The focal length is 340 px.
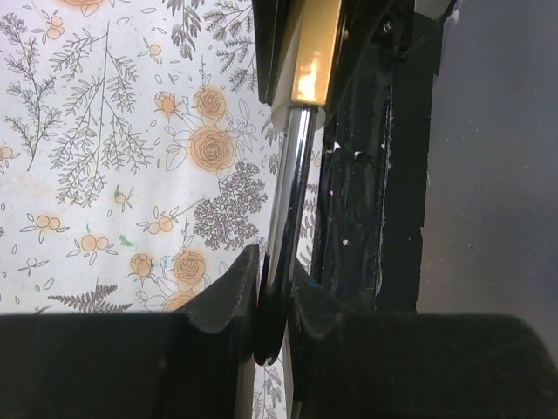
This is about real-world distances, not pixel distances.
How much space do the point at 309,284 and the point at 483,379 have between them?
0.229 ft

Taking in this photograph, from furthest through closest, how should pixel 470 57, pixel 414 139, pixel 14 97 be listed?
1. pixel 470 57
2. pixel 414 139
3. pixel 14 97

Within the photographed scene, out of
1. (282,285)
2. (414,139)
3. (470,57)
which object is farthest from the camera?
(470,57)

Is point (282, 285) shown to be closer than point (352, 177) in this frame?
Yes

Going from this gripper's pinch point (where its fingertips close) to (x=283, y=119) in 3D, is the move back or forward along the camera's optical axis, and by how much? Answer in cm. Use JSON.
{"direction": "back", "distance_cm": 5.9}

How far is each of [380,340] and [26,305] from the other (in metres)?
0.304

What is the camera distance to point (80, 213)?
27.1cm

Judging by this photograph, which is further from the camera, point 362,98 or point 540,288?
point 540,288

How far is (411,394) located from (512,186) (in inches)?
19.56

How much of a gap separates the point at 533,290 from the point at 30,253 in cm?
55.3

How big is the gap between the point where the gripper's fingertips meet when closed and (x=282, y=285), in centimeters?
5.1

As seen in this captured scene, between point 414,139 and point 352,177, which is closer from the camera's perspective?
point 352,177

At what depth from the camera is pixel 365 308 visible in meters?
0.351

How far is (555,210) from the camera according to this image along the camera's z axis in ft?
1.490

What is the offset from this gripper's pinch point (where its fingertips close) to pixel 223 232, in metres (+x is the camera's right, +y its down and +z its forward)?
(-0.042, 0.000, 0.157)

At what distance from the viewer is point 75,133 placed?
27.1cm

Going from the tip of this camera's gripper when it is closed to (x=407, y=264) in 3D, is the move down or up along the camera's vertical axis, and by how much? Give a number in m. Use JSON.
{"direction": "down", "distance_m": 0.039}

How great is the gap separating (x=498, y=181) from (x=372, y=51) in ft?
0.737

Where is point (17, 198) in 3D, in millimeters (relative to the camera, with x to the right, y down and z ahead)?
(-194, -11, 257)

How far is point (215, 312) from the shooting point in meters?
0.078

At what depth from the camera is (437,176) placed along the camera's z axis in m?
0.388

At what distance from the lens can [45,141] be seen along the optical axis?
26.5 centimetres

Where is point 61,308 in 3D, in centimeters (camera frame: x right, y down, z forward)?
(-16.4, 7.5, 26.3)

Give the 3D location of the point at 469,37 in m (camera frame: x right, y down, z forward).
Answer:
(0.242, -0.215, 0.414)

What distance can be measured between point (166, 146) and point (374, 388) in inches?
11.46

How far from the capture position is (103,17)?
0.281m

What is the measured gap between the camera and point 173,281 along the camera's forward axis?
29.1 centimetres
